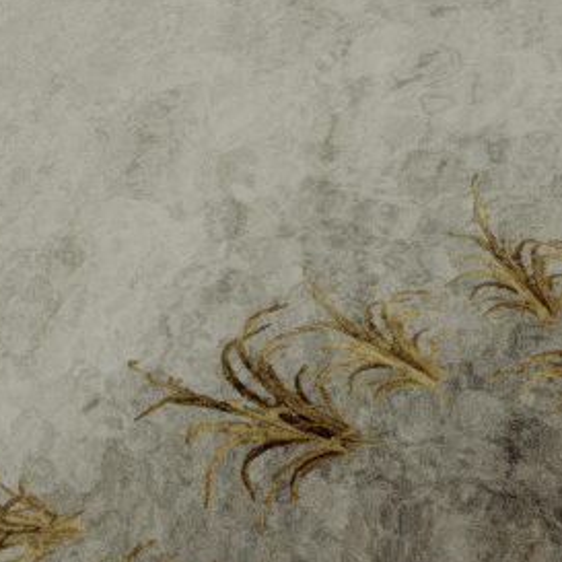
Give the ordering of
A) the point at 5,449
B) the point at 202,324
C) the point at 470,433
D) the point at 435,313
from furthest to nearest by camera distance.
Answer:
1. the point at 5,449
2. the point at 202,324
3. the point at 435,313
4. the point at 470,433

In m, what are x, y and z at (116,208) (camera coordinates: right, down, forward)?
(-1.60, -0.74, 6.46)

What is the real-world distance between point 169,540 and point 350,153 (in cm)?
300

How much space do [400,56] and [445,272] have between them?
1949mm

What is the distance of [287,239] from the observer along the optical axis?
5088mm

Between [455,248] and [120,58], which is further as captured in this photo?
[120,58]

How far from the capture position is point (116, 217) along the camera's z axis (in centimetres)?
640

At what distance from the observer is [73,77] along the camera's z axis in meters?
7.92

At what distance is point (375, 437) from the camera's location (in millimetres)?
4117

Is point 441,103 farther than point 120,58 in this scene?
No

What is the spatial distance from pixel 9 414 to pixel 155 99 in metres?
3.32

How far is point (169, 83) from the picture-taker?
6.73m

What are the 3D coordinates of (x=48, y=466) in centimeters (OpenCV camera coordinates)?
(-186, 144, 565)

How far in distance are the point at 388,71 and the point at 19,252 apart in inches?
172

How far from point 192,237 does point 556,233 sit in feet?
9.87

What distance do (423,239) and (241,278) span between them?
1.52 m

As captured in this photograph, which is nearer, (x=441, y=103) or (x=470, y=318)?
(x=470, y=318)

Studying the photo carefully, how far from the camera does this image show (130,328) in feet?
18.7

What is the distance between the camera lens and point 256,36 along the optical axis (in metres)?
6.21

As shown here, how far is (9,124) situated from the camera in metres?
8.37

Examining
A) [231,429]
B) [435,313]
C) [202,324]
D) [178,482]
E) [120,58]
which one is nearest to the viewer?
[231,429]

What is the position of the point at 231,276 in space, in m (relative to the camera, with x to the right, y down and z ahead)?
(-0.38, -0.06, 5.28)

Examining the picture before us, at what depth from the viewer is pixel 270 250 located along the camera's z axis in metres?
5.15
